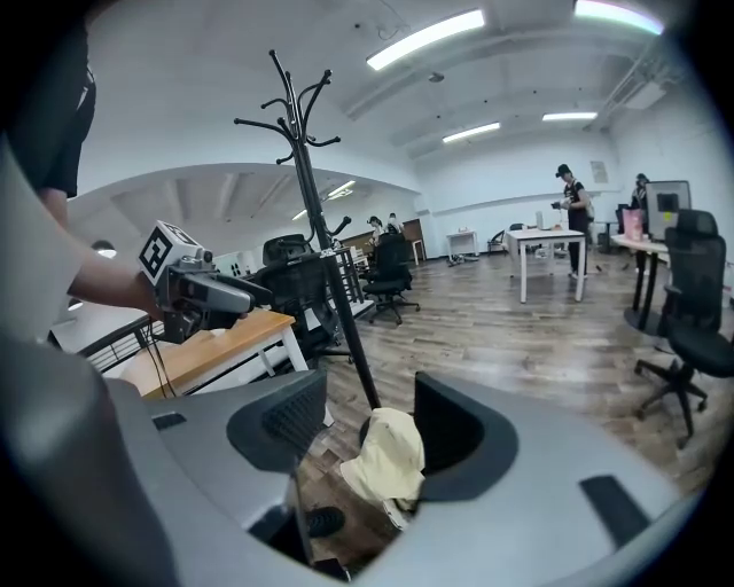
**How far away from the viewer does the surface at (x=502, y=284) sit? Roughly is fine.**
223 cm

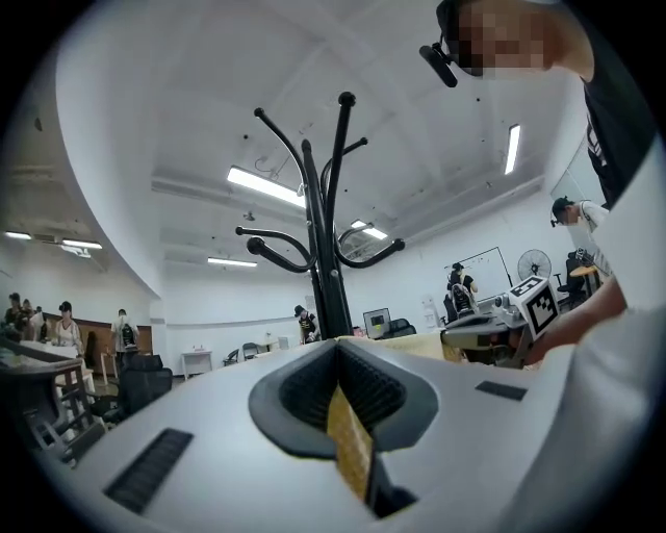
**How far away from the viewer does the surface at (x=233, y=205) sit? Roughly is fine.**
237 cm

